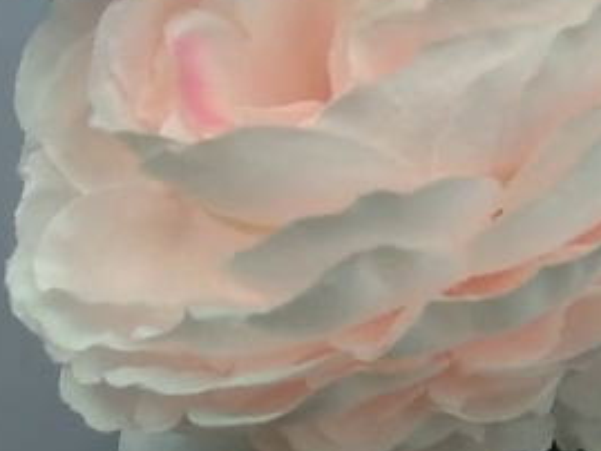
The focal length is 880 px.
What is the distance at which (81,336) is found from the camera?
3.07 inches

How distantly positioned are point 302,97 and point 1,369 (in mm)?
542

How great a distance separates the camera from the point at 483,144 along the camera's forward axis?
0.224 ft

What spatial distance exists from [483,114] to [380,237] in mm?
13

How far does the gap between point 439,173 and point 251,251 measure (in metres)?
0.016

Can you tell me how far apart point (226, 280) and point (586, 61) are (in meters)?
0.034

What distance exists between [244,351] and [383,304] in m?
0.012

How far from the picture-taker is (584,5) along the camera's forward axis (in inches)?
2.67

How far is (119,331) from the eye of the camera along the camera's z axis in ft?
0.248

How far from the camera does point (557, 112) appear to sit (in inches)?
2.69

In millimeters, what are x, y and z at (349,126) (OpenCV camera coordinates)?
(4, -8, 68)

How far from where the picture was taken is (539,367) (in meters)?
0.074

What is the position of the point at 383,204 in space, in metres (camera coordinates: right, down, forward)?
(0.006, -0.002, 0.067)

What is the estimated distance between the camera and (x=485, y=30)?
0.222 feet

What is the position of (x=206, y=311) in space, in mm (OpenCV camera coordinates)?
(-7, 7, 72)

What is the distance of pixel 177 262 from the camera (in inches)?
2.99

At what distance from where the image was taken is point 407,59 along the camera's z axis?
0.224ft

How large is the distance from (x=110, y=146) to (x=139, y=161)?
11mm
